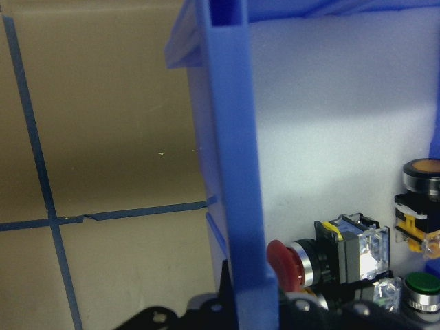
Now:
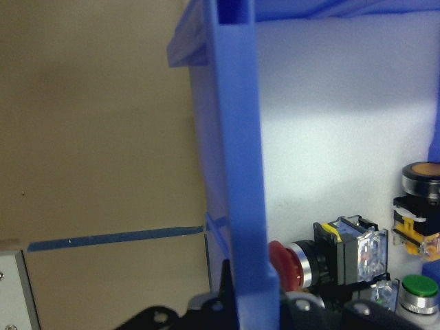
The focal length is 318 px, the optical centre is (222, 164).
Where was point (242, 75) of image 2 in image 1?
moved
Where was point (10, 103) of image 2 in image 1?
out of view
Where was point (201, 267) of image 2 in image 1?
[2, 51]
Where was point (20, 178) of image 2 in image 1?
out of view
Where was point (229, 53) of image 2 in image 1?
moved
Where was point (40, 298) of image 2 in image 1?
out of view
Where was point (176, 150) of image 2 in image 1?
out of view
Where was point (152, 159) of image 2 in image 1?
out of view
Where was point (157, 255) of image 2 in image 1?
out of view
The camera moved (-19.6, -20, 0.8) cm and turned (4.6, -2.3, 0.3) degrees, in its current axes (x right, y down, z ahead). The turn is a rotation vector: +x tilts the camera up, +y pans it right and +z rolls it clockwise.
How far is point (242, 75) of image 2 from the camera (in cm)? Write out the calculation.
Match in image 1: it moved, so can't triangulate
Depth ≈ 8.4 cm
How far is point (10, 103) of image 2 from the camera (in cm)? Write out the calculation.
Match in image 1: out of view, so can't triangulate
Depth ≈ 29.6 cm
